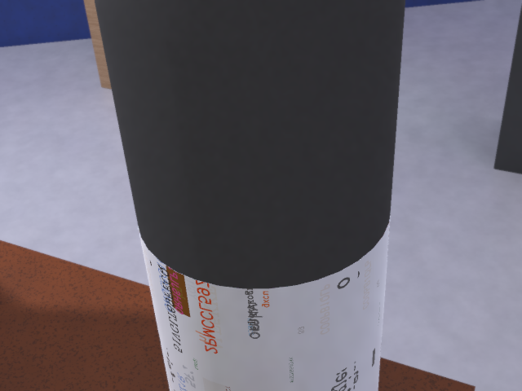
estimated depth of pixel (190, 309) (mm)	216
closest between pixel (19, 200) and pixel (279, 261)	pixel (279, 261)
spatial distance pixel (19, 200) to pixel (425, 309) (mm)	1008
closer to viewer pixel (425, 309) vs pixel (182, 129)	pixel (182, 129)
